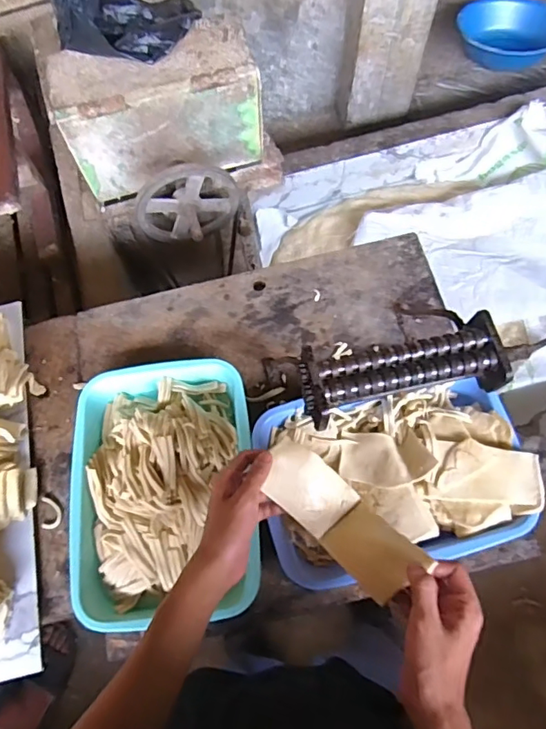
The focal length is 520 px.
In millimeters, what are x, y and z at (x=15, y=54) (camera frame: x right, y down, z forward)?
(-671, -805, 1326)

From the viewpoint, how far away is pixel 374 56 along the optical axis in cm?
165.6

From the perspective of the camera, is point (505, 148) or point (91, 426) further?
point (505, 148)

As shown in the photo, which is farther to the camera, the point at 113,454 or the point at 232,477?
the point at 113,454

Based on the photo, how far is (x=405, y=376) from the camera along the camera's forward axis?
45.4 cm

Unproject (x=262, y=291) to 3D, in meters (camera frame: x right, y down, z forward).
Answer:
(-0.017, -0.108, 0.768)

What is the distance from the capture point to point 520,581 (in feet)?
4.685

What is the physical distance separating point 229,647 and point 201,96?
122.5cm

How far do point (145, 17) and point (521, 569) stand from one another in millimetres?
1590

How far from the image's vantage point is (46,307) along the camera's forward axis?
121.9 centimetres

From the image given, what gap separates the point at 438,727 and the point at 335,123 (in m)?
2.041

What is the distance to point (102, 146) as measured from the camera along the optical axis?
0.922 metres

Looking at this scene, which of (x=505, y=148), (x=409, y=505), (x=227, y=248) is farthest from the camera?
(x=505, y=148)

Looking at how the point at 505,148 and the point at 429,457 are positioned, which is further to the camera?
the point at 505,148

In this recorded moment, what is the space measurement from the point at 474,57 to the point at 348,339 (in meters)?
1.870

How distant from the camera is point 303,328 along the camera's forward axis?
73.9 centimetres

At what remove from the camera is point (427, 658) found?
0.435 metres

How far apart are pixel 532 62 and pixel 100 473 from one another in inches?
86.02

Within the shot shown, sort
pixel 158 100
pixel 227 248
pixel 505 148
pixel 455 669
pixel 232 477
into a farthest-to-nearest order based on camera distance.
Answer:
1. pixel 505 148
2. pixel 227 248
3. pixel 158 100
4. pixel 232 477
5. pixel 455 669

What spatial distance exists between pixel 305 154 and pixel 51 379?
4.001ft

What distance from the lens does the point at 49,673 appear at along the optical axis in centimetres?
129.3

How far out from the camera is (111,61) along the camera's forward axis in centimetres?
86.1

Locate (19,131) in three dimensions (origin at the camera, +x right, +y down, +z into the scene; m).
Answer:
(-0.660, -0.604, 1.328)
